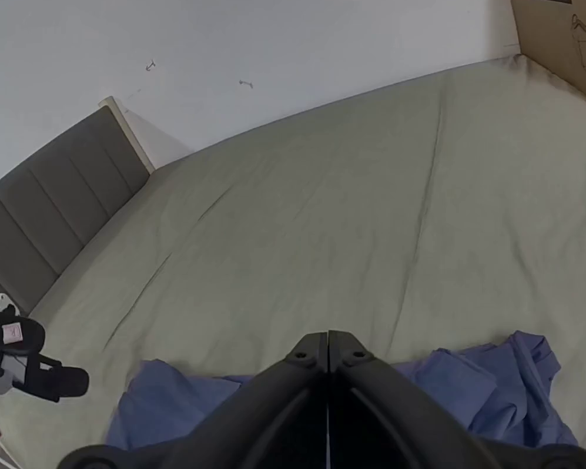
What's the distance from my viewpoint to point <272, 137> in millimeters?
Roughly 989 millimeters.
Point <509, 123> and point <218, 379>: which one is nearer to the camera?
Point <218, 379>.
Estimate the real-world distance between point <387, 130> and point <171, 61>. [millimeters]
Roughly 866 millimeters.
Point <177, 380> — depth in millimeters?
Roughly 370 millimeters.
Point <387, 130> nearer to the lens than point <171, 61>?
Yes.
how far is point <218, 379> from point <177, 380> in real life
[millimeters]
Roughly 55 millimeters.
Give me the depth of point <296, 278>. [millimeters]
Roughly 449 millimeters.
